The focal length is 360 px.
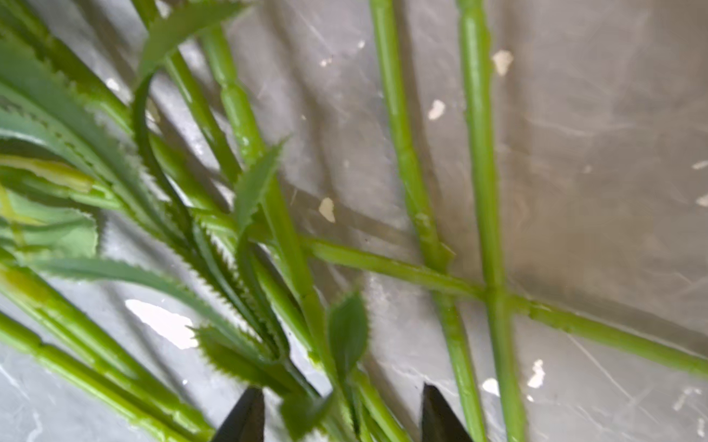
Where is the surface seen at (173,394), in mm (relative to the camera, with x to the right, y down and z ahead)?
(-67, 59, 136)

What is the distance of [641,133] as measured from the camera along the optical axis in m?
0.09

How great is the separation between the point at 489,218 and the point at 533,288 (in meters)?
0.03

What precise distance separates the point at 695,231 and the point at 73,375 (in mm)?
202

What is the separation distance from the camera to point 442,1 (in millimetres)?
81

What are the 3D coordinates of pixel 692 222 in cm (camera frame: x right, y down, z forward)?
(8.9, 0.0, 10.1)

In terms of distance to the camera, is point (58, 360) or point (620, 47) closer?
point (620, 47)

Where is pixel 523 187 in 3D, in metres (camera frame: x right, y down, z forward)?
(0.044, -0.009, 0.099)

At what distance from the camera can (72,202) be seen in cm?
10.1

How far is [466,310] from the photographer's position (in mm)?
116

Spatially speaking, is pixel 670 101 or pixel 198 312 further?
pixel 198 312

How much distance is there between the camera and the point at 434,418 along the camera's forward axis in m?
0.09

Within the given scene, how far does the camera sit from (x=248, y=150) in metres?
0.10

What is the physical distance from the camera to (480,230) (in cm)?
10.4

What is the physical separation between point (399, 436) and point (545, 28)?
4.98 inches

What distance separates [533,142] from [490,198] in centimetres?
1.7

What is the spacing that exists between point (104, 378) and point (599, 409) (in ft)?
0.57

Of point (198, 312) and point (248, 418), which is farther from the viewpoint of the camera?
point (198, 312)

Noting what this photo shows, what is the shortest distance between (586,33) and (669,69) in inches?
0.84

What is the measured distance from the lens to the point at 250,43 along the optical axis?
86 mm

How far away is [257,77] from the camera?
8.9 centimetres
